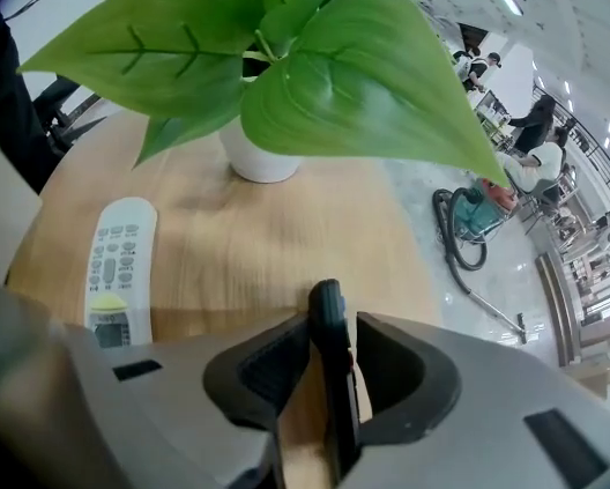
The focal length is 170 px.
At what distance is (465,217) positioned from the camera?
81.8 cm

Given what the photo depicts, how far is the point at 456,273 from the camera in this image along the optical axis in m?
0.736

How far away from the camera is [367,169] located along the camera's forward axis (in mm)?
218

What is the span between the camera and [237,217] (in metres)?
0.155

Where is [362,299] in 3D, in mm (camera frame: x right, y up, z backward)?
(49, -49, -144)

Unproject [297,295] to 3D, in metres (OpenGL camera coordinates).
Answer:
(-0.006, -0.040, -0.137)

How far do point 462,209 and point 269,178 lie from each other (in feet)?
3.979

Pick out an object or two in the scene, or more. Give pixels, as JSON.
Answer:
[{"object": "white pot", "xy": [258, 160]}]

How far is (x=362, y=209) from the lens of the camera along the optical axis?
18.5 centimetres

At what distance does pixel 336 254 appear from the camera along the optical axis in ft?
0.513

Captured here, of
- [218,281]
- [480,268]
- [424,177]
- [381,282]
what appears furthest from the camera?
[424,177]

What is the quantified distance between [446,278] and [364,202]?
35.42 inches

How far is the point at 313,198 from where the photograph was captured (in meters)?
0.178

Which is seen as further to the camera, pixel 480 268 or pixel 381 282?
pixel 480 268

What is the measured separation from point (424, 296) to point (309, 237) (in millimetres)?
134

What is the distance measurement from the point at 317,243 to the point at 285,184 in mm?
74

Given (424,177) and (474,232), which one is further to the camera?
(424,177)

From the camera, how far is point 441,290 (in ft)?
2.299
